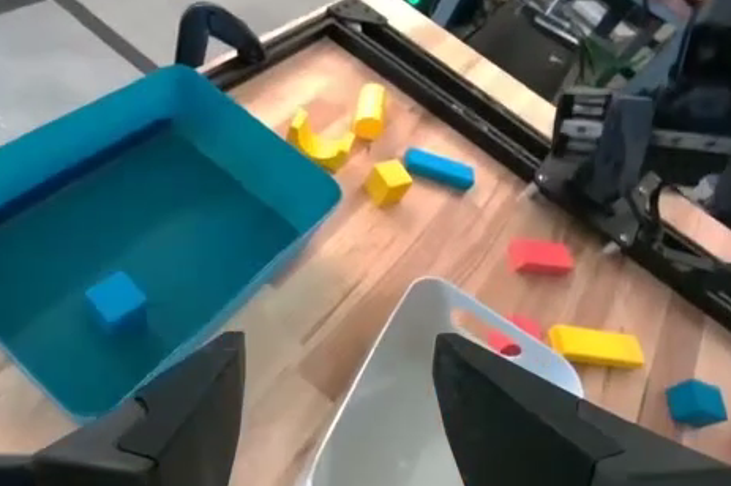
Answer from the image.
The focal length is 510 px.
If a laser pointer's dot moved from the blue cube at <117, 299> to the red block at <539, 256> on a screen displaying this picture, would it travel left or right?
Right
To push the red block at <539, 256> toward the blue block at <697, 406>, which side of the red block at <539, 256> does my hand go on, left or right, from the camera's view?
Left
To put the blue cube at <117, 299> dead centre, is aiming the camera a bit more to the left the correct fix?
Yes
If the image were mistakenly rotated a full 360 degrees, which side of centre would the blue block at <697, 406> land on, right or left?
Right
